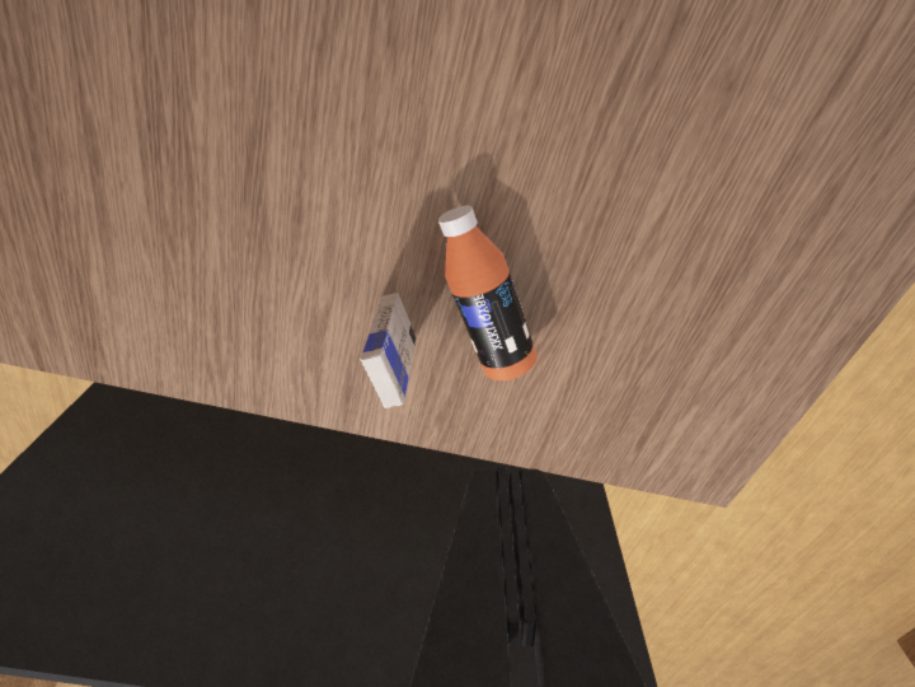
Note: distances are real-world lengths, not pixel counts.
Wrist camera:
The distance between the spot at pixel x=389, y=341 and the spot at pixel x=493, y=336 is 9 cm.
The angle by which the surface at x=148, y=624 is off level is 90°.
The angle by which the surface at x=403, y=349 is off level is 90°.
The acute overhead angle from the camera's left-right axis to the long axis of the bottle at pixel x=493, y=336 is 70°.
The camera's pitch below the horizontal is 57°.
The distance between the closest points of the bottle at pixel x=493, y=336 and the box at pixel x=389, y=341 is 6 cm.
